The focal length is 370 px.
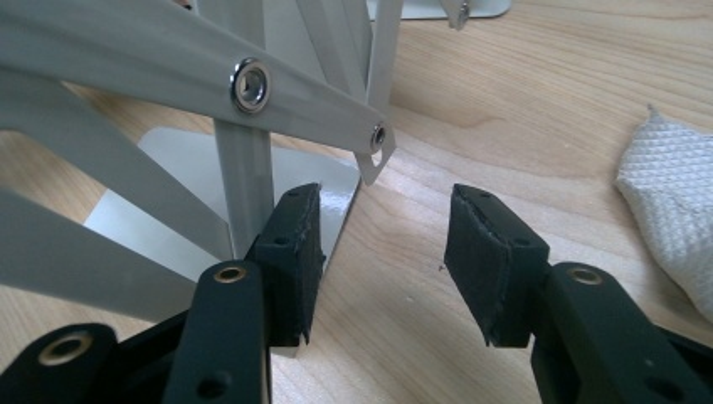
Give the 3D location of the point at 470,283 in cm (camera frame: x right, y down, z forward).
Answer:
(2.9, 2.1, 9.2)

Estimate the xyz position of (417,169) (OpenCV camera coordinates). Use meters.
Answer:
(0.028, -0.014, 0.163)

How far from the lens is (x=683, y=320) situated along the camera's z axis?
116 mm

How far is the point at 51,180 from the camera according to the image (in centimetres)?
21.2

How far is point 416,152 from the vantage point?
0.548 ft

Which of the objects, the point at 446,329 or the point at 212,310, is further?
the point at 446,329

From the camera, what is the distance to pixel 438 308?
134mm

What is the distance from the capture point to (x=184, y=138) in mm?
204

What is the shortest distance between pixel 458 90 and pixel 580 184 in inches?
2.79

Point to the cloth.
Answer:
(668, 209)

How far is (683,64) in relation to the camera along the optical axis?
0.159 meters

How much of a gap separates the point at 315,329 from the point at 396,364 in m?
0.033

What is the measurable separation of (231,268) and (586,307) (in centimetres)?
6.4

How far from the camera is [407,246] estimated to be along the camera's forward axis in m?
0.147

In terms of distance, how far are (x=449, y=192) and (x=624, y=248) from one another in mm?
65

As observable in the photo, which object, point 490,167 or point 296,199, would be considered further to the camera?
point 490,167

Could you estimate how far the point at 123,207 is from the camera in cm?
19.0

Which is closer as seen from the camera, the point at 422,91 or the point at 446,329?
the point at 446,329
